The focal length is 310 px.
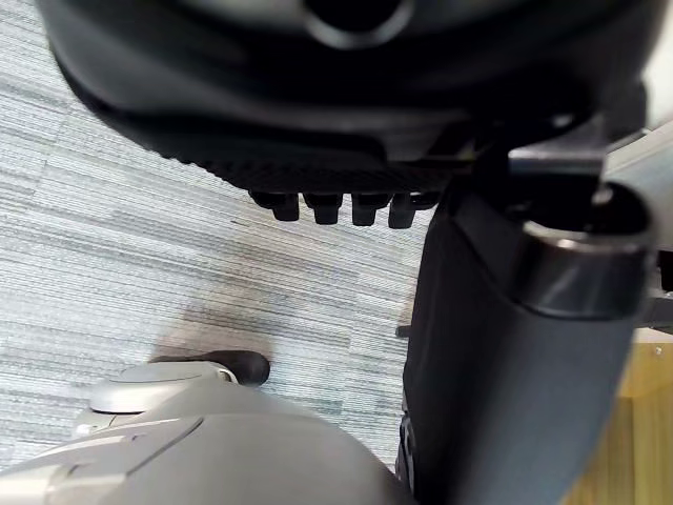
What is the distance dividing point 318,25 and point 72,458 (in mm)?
126

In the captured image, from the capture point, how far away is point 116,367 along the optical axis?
18.37 inches

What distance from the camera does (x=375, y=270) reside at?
25.20 inches

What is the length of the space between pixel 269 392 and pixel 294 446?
1.622 ft

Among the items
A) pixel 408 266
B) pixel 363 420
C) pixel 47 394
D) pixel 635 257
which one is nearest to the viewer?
pixel 635 257

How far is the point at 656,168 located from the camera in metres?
0.49

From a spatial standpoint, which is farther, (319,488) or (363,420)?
(363,420)

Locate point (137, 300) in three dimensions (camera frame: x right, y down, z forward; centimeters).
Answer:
(-33.1, 4.7, 48.7)

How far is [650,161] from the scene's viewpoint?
0.49 metres

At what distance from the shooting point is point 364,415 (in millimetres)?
589

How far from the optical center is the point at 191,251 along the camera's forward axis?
52.3cm

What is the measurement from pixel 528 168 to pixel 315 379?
568 millimetres

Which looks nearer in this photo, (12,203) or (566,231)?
(566,231)

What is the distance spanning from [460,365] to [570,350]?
0.01 metres

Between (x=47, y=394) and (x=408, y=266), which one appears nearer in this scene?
(x=47, y=394)

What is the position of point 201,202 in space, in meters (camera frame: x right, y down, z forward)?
(-0.256, -0.115, 0.539)

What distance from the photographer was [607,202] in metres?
0.05

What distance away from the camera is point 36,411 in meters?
0.43

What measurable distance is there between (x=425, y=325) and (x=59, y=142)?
65.5 cm

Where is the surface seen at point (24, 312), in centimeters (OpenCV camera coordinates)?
(-46.0, 6.1, 43.7)

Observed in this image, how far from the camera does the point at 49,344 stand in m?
0.44

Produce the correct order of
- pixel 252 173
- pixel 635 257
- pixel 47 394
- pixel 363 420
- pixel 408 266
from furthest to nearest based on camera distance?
1. pixel 408 266
2. pixel 363 420
3. pixel 47 394
4. pixel 252 173
5. pixel 635 257

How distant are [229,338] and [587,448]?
1.782ft
